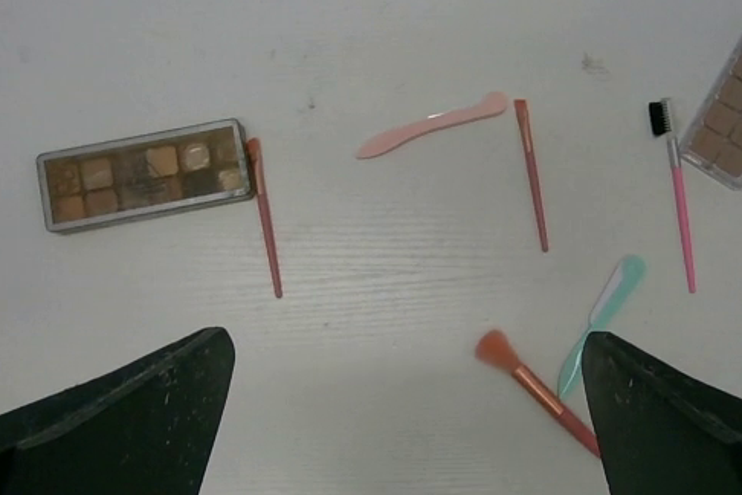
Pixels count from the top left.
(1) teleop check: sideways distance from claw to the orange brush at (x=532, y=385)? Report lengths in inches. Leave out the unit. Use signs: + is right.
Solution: 2.8
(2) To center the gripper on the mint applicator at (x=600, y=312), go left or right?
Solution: right
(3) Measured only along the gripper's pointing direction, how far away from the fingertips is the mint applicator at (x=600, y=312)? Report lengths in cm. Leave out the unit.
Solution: 14.6
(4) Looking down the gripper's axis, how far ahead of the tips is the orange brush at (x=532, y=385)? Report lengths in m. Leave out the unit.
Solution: 0.103
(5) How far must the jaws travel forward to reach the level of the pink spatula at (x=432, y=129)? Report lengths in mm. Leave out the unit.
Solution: 241
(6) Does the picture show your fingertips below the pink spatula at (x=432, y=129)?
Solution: yes
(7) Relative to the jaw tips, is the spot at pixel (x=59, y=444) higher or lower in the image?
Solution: lower
